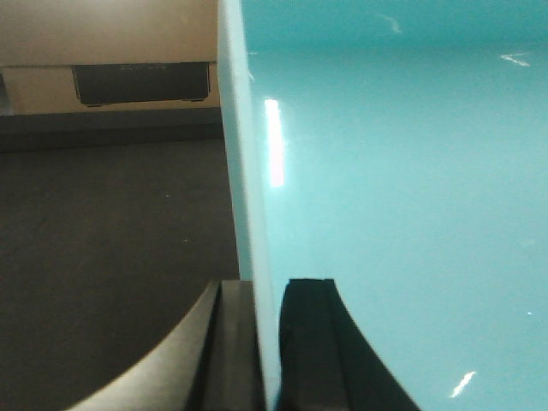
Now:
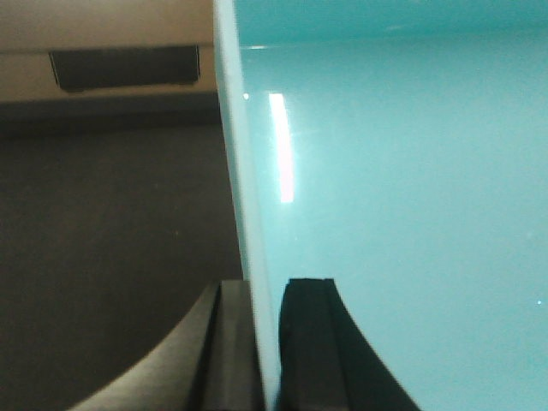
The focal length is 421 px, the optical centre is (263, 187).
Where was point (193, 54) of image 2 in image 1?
[204, 71]
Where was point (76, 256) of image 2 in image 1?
[90, 261]
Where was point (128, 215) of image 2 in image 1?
[140, 223]
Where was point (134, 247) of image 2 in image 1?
[146, 253]
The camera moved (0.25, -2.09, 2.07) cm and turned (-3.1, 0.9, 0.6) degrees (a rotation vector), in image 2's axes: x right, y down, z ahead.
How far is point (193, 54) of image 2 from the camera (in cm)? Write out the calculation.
Match in image 1: (204, 71)
Lens distortion: small
Without the rotation = (204, 71) rotated by (3.1, -0.9, -0.6) degrees = (195, 46)
Shift in y = 46 - 54 = -8 px, too small to triangulate
Depth by eye ≈ 75.7 cm
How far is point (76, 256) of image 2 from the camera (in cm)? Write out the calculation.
Match in image 1: (90, 261)
Lens distortion: small
Without the rotation = (90, 261) rotated by (3.1, -0.9, -0.6) degrees = (84, 240)
Shift in y = 240 - 256 = -16 px
Pixels from centre = 240 - 187 = 53 px
Depth = (focal length × move down - pixels from centre × move ahead) / shift = (421 × (-2.09) - 53 × 2.07) / (-16) = (-879.89 - 109.71) / (-16) = -989.6 / (-16) = 61.9 cm
